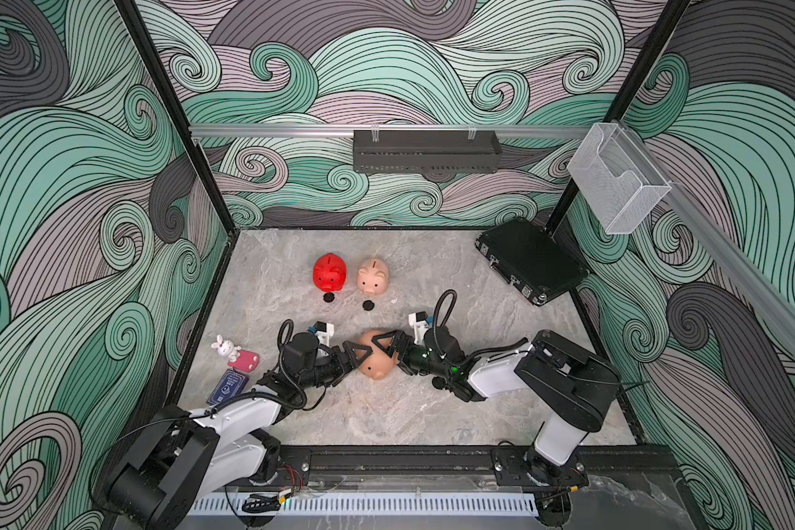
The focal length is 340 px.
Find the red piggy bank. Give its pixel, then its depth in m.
(329, 272), 0.994 m
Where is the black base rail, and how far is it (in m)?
(470, 466), 0.760 m
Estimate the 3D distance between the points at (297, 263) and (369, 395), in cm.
49.7
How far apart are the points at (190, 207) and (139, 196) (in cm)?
22.9
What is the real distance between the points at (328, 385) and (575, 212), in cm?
97.3
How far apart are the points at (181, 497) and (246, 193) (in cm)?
93.6
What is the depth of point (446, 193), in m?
1.177
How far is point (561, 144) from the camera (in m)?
1.024
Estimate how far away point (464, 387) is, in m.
0.681
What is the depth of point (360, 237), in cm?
121.8
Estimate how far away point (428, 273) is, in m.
1.105
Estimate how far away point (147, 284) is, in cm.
83.4
